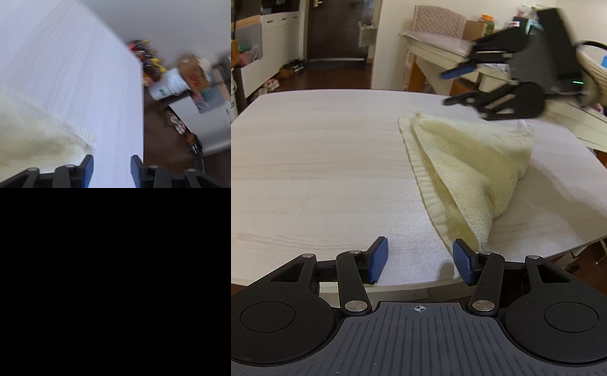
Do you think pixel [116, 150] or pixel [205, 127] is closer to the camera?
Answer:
pixel [116, 150]
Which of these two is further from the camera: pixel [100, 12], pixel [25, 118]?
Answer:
pixel [100, 12]
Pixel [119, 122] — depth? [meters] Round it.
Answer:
about 0.2 m
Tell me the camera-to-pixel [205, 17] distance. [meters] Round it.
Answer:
about 1.5 m
